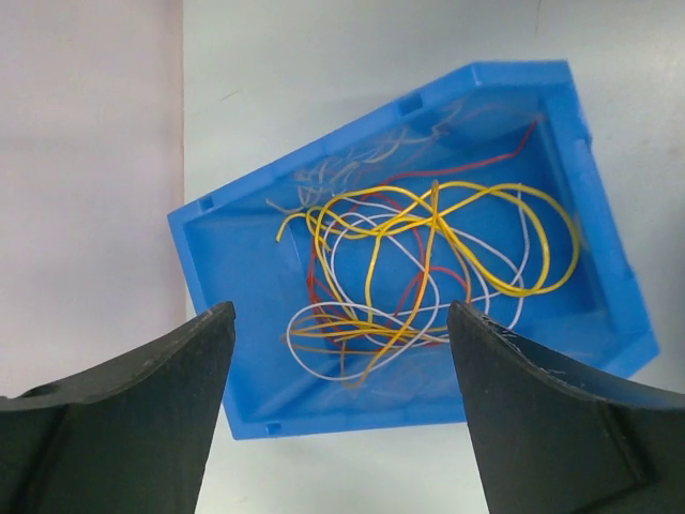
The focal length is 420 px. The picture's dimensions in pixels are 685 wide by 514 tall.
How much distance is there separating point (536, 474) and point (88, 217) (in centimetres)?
37.1

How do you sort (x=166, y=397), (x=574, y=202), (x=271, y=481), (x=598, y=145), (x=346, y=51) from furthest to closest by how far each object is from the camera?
(x=271, y=481) → (x=346, y=51) → (x=598, y=145) → (x=574, y=202) → (x=166, y=397)

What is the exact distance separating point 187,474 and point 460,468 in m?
0.266

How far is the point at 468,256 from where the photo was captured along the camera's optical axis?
282 millimetres

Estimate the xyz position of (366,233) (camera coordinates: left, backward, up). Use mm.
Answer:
(-15, -307, 19)

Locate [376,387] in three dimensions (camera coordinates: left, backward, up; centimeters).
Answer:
(-1.8, -25.1, -7.6)

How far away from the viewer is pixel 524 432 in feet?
0.281

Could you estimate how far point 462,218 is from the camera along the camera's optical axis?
0.286 meters

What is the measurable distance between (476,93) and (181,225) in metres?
0.187

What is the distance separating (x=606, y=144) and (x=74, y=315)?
409 millimetres

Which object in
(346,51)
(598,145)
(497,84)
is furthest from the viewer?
(346,51)

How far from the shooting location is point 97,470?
0.067 meters

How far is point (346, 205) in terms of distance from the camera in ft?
1.041

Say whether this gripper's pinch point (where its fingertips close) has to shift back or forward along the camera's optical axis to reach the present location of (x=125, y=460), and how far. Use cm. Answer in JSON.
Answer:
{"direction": "back", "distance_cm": 7.5}

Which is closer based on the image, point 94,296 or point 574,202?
point 574,202

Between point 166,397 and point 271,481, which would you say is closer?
point 166,397

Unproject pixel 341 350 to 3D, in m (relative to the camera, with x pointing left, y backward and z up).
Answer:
(0.003, -0.337, -0.073)

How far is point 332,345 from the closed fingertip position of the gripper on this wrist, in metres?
0.199

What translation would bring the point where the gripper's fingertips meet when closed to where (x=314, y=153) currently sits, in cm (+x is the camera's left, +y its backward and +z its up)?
(1.4, -6.4, 7.2)

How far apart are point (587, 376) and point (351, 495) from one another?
1.106ft

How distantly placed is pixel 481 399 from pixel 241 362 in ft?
0.635

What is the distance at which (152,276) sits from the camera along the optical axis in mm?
405

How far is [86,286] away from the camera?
13.71 inches

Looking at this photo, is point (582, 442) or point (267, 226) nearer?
point (582, 442)

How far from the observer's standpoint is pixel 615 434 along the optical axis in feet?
0.186

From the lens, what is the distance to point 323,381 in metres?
0.298

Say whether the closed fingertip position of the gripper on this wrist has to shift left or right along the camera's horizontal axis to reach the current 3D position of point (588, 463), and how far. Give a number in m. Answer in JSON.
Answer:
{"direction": "right", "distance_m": 0.039}
